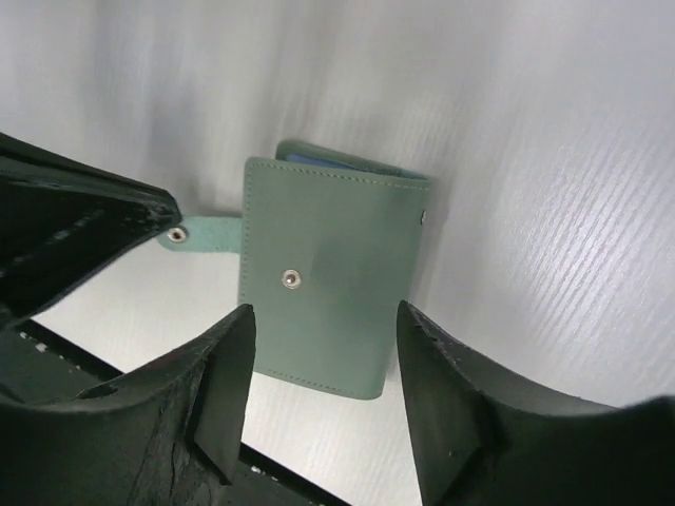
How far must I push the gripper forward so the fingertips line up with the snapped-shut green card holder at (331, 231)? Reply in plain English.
Along where the gripper points, the separation between its tips and the snapped-shut green card holder at (331, 231) is 44 mm.
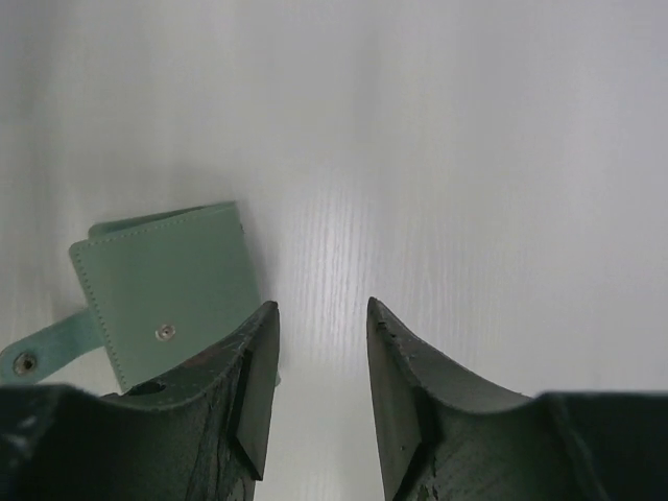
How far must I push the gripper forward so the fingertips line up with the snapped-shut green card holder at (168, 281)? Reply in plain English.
Along where the gripper points, the separation between its tips and the snapped-shut green card holder at (168, 281) is 37 mm.
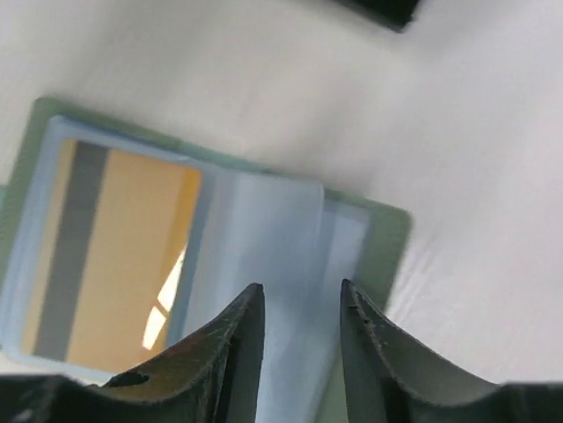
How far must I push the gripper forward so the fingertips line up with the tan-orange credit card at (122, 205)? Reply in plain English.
Along where the gripper points, the separation between its tips and the tan-orange credit card at (122, 205) is 39 mm.
